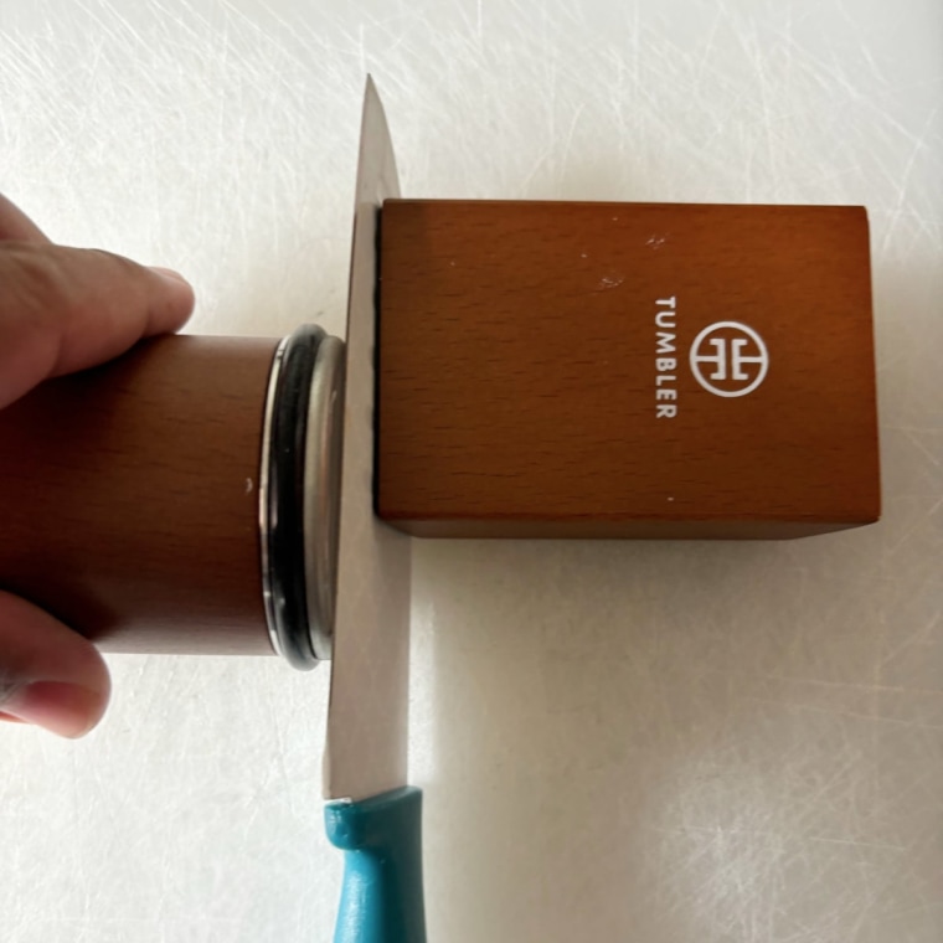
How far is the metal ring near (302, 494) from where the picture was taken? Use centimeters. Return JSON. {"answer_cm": 23.1}
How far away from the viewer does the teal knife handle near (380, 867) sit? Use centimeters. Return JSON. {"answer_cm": 24.6}
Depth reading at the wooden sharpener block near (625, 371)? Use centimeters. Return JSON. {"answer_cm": 24.2}
